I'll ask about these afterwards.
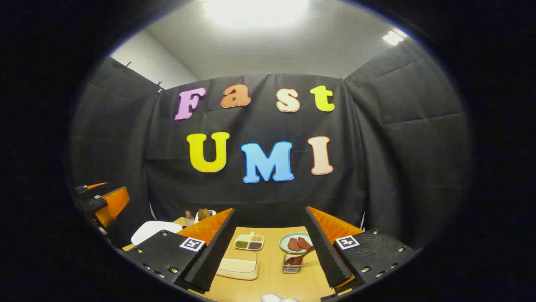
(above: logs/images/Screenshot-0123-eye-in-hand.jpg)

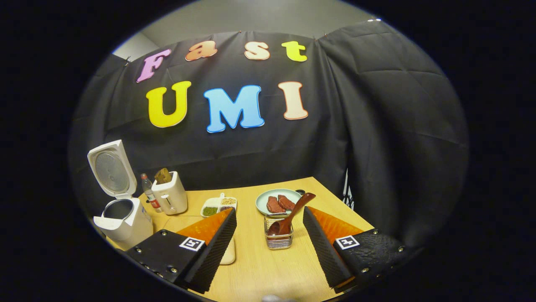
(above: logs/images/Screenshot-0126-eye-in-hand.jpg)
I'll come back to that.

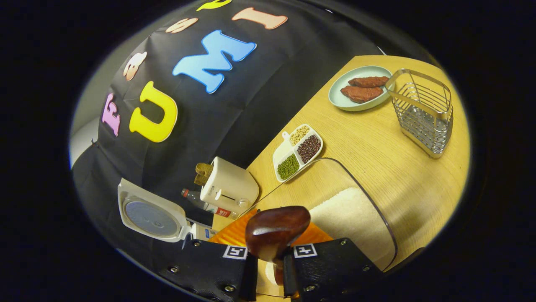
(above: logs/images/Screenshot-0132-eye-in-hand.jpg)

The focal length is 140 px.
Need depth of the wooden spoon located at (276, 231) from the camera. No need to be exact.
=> Around 57 mm.
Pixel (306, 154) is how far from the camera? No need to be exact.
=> Around 300 mm.
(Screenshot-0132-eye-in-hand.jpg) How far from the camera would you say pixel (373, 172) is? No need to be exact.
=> Around 167 mm.
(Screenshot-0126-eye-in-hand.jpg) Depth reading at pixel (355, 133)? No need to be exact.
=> Around 706 mm.
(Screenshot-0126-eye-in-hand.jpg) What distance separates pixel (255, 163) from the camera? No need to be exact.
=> Around 801 mm.
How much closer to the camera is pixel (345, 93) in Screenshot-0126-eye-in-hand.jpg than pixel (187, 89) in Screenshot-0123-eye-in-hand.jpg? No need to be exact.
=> 196 mm.
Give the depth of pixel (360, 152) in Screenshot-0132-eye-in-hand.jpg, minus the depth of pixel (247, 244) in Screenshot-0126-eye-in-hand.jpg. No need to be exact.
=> -109 mm.
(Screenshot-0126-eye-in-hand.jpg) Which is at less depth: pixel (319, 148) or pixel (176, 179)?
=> Pixel (176, 179).
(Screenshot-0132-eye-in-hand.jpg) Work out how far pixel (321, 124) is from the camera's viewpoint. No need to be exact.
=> Around 353 mm.
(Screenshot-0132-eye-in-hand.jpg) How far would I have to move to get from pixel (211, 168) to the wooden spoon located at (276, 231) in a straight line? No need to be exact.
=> Around 363 mm.
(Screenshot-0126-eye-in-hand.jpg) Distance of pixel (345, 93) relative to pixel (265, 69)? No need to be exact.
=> Around 560 mm.
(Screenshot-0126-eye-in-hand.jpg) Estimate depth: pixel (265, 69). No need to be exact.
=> Around 713 mm.
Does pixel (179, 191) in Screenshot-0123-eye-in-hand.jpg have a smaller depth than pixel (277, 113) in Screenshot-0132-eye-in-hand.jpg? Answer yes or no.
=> No.
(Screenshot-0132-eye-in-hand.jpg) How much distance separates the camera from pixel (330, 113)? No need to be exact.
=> Around 339 mm.
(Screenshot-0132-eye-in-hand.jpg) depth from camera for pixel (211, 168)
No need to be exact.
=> Around 376 mm.
